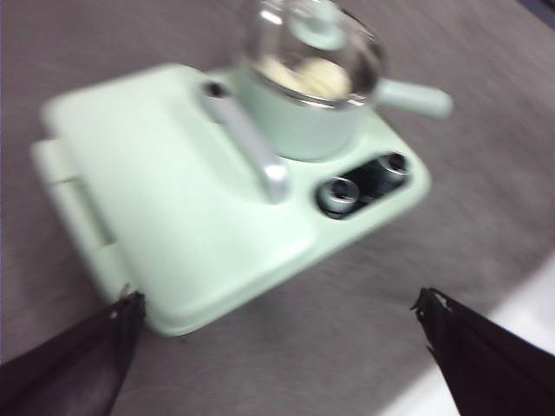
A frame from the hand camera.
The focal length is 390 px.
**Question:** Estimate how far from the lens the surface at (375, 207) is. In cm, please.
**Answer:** 42.7 centimeters or so.

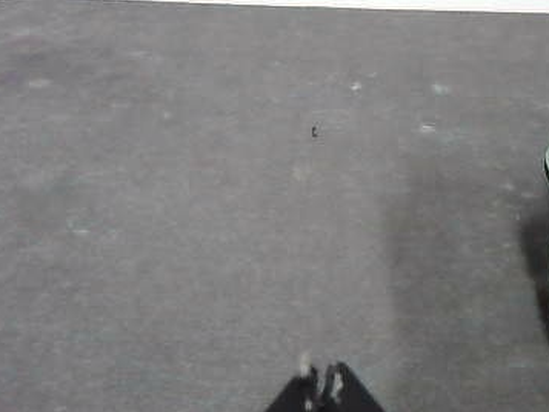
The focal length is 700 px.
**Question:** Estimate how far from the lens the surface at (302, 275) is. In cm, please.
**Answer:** 33.1 centimeters or so.

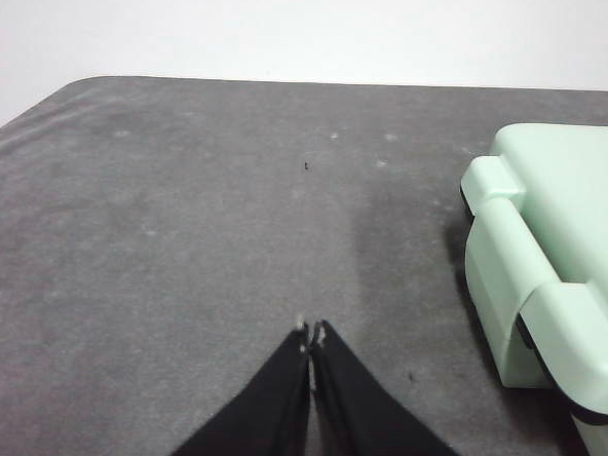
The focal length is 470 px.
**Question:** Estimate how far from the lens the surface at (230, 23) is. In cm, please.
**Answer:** 64.5 centimeters or so.

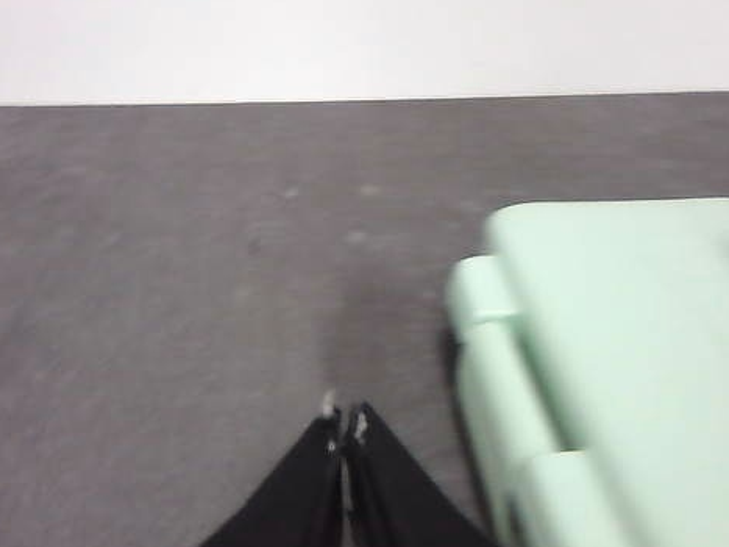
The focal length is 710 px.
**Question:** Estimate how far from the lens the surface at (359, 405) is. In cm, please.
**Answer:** 37.4 centimeters or so.

